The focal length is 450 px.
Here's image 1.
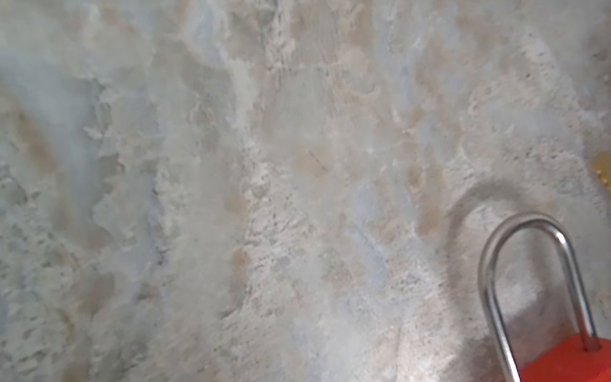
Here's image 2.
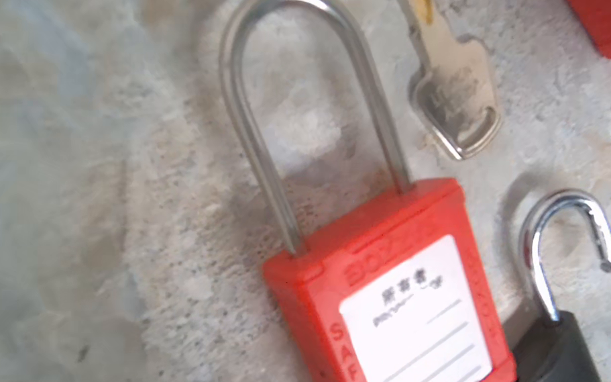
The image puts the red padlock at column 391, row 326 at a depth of 3.2 in.
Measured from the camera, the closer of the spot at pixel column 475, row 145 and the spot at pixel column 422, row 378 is the spot at pixel column 422, row 378.
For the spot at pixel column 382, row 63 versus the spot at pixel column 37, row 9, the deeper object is the spot at pixel column 382, row 63.
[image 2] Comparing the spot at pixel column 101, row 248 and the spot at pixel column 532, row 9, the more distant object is the spot at pixel column 532, row 9.
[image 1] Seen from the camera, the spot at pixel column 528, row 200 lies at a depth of 4.9 in.
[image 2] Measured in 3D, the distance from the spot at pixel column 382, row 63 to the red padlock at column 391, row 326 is 2.2 in.
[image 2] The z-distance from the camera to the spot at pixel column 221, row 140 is 3.5 in.
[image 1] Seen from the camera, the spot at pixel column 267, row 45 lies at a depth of 4.1 in.
